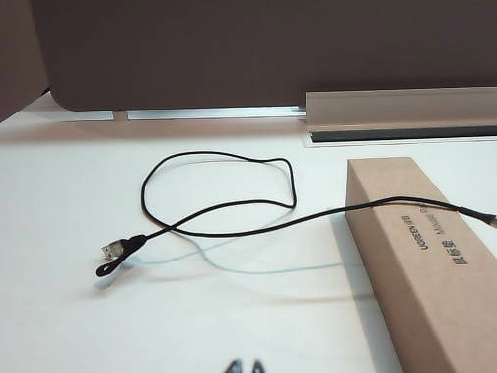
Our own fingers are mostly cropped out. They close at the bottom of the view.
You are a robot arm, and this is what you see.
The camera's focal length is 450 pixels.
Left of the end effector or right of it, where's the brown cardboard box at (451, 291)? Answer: Looks like right.
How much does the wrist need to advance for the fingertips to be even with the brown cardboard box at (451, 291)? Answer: It's 5.6 in.
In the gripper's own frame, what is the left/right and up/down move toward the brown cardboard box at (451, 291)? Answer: It's 4.1 in to the right and 4.0 in down.
